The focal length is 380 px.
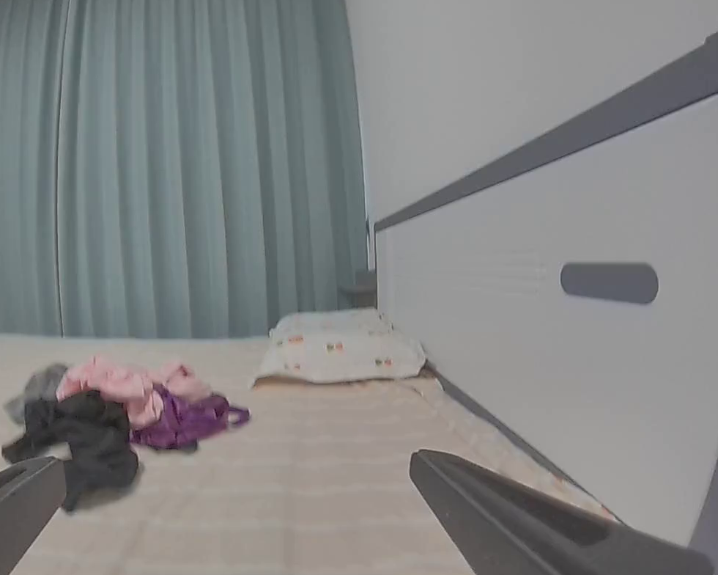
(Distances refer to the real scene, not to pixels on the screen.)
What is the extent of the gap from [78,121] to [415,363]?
6.913 feet

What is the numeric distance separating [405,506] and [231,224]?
1630 millimetres

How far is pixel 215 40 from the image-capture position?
172.9 cm

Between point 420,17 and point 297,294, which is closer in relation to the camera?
point 420,17

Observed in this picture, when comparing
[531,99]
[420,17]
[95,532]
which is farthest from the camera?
[420,17]

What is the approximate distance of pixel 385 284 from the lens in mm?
1450

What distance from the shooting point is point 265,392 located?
0.869 metres

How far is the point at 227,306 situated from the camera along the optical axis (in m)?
1.824

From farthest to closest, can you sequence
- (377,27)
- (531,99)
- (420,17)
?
(377,27) > (420,17) > (531,99)

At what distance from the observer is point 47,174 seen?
5.231 feet

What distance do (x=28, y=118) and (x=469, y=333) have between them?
2.499m

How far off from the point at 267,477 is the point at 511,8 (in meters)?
0.765

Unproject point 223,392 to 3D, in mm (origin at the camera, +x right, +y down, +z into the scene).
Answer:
(-312, 255, 849)

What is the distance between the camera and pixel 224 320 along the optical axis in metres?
1.830

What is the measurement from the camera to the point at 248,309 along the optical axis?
6.079ft

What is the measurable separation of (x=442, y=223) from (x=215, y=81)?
1.549 meters

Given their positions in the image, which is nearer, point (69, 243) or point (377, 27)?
point (377, 27)

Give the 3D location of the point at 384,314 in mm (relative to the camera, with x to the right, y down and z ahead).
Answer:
(94, 98, 1442)

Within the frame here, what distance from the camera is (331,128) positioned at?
187.4 cm

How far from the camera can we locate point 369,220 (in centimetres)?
187.8

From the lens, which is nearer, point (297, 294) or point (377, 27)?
point (377, 27)

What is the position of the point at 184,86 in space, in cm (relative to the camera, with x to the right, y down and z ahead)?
(-86.3, -108.3, 171.6)

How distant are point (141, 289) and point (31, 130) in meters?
1.223
